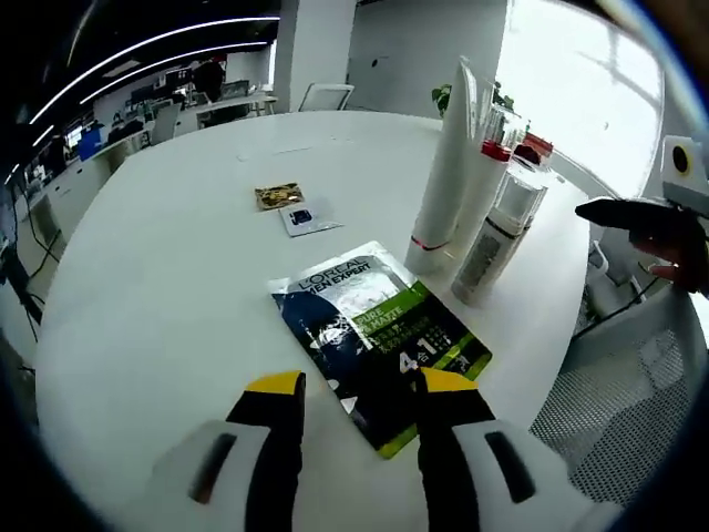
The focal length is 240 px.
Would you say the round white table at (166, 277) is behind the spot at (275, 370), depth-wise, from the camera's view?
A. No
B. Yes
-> B. Yes
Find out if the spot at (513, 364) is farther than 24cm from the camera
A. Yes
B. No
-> B. No
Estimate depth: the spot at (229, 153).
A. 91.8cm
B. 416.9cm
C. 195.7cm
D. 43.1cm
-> D. 43.1cm
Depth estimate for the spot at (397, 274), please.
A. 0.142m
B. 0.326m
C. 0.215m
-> C. 0.215m
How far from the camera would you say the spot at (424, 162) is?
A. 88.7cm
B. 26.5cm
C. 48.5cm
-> C. 48.5cm
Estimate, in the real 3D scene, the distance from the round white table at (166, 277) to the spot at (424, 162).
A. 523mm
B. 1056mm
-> A. 523mm
